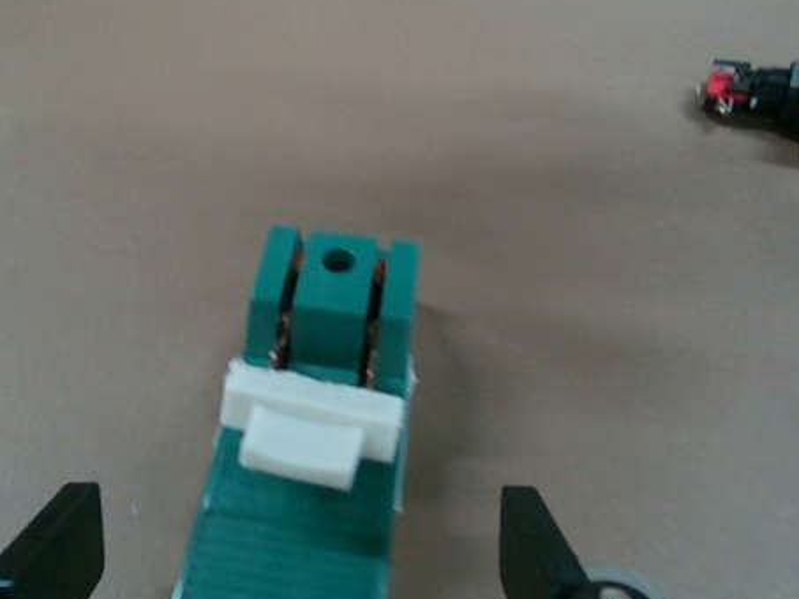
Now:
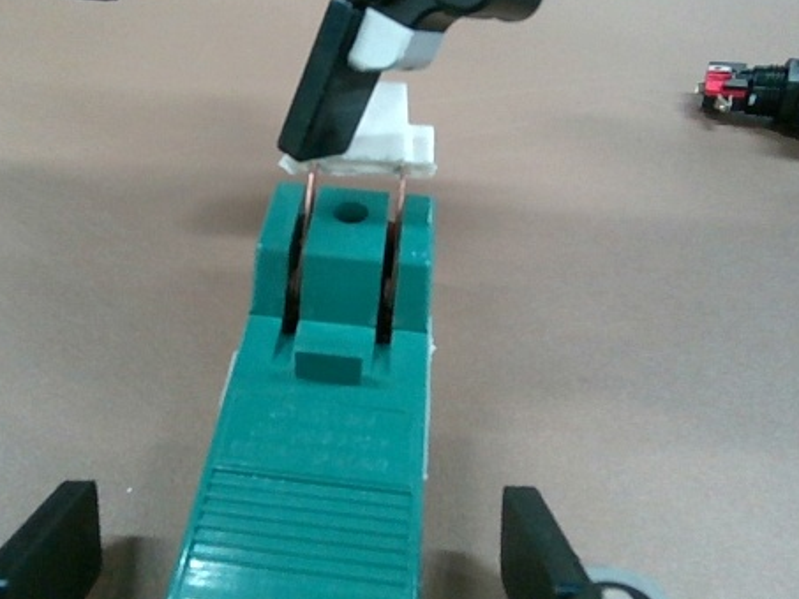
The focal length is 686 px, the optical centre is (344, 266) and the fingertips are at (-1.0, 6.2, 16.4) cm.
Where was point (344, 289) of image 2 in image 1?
[331, 337]
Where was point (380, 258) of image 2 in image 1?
[364, 308]
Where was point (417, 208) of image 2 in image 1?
[402, 258]
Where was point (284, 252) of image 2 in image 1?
[276, 301]
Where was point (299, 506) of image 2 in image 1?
[280, 550]
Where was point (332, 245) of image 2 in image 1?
[320, 296]
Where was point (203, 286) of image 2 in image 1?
[204, 303]
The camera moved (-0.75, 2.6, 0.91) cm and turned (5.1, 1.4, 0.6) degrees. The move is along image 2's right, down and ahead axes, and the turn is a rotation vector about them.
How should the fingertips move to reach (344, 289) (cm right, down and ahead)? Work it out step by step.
Match in image 1: (331, 337)
Lens distortion: small
With the camera's turn undone = (331, 337) rotated by (-5.1, -1.4, -0.6) degrees = (315, 400)
Disparity in y = 400 - 289 = 111 px
Pixels from centre = 400 - 266 = 134 px
Depth = (focal length * move down - pixels from centre * move ahead) / disparity = (686 * 2.6 - 134 * 0.91) / 111 = (1783.6 - 121.94) / 111 = 1661.66 / 111 = 15.0 cm
Right of the camera = (x - centre x) * depth / focal length = (344 - 344) * 15.0 / 686 = 0.0 cm
Down from the camera = (y - centre y) * depth / focal length = (289 - 266) * 15.0 / 686 = 0.5 cm
Offset = (right, down, depth) - fingertips = (0.0, 0.5, 15.0) - (-1.0, 6.2, 16.4) = (1.0, -5.7, -1.4) cm
If I closed now, would that point be between the fingertips? no
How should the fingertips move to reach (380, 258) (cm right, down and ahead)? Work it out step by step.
Match in image 1: (364, 308)
Lens distortion: small
With the camera's turn undone = (364, 308) rotated by (-5.1, -1.4, -0.6) degrees = (348, 370)
Disparity in y = 370 - 258 = 112 px
Pixels from centre = 370 - 266 = 104 px
Depth = (focal length * move down - pixels from centre * move ahead) / disparity = (686 * 2.6 - 104 * 0.91) / 112 = (1783.6 - 94.64) / 112 = 1688.96 / 112 = 15.1 cm
Right of the camera = (x - centre x) * depth / focal length = (380 - 344) * 15.1 / 686 = 0.8 cm
Down from the camera = (y - centre y) * depth / focal length = (258 - 266) * 15.1 / 686 = -0.2 cm
Offset = (right, down, depth) - fingertips = (0.8, -0.2, 15.1) - (-1.0, 6.2, 16.4) = (1.8, -6.4, -1.3) cm
If I closed now, would that point be between the fingertips? no
